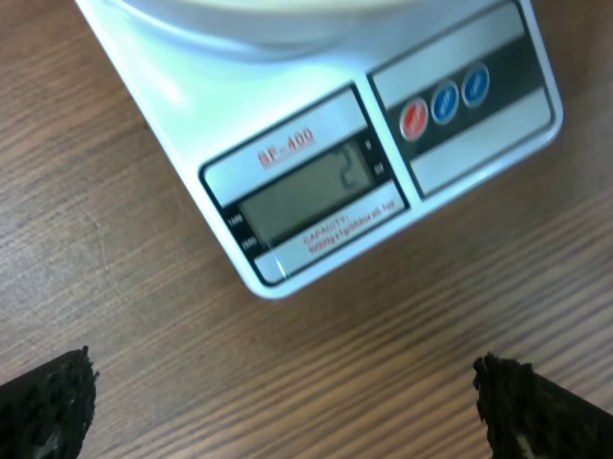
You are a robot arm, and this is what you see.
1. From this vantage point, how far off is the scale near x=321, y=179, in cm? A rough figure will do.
16
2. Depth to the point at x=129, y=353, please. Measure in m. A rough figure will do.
0.18
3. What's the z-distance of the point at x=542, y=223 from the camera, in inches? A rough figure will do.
8
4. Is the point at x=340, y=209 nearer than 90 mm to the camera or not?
No
